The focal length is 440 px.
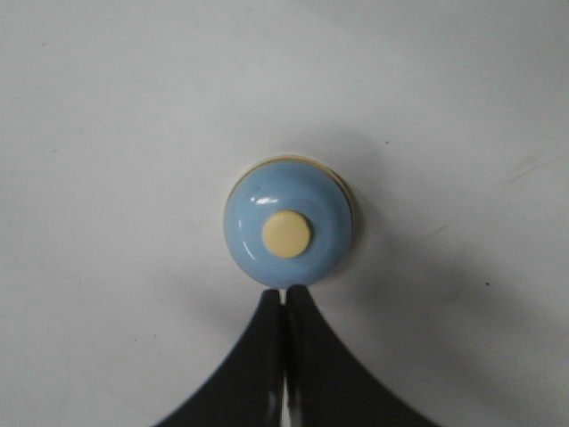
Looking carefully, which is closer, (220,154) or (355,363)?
(355,363)

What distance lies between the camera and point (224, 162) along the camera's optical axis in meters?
0.22

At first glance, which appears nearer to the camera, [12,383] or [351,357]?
[351,357]

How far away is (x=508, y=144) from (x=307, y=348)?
17.4 centimetres

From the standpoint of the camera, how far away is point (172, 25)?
0.696ft

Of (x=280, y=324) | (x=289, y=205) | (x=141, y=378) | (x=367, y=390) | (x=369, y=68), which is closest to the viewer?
(x=367, y=390)

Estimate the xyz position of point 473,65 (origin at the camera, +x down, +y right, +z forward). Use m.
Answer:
(-0.070, 0.089, 0.208)

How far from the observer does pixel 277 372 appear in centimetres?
7.6

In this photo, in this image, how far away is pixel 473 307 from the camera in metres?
0.22

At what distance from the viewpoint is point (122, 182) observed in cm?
22.0

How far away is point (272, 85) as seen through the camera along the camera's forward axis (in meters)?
0.21

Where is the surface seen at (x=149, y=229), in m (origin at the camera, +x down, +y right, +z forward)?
(0.008, -0.068, 0.222)

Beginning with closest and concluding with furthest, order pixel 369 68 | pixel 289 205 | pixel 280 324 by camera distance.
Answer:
pixel 280 324 < pixel 289 205 < pixel 369 68

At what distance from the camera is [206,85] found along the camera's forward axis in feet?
0.70

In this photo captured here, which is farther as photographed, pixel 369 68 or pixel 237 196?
pixel 369 68

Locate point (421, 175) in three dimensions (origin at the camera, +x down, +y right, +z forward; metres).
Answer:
(-0.019, 0.067, 0.215)

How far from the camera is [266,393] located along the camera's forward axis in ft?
0.23

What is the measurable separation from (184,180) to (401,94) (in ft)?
0.37

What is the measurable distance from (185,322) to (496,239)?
16.1 centimetres

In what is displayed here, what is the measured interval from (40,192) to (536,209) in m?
0.24

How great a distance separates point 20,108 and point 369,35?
17.4 cm

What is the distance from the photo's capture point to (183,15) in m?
0.21

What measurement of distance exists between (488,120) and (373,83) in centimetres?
5.8
